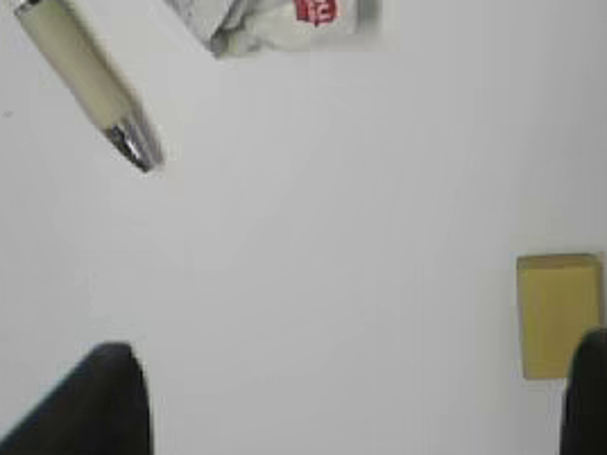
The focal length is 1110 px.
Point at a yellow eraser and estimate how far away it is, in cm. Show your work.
Pixel: (558, 288)
Endpoints: (560, 256), (560, 376)
Apparent span = 376 - 256 = 120 px
True span: about 3.4 cm
Distance from the camera = focal length * true span / apparent span = 1110 * 3.4 / 120 = 31.4 cm
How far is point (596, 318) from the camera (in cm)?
30.0
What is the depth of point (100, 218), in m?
0.32
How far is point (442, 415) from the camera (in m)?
0.32
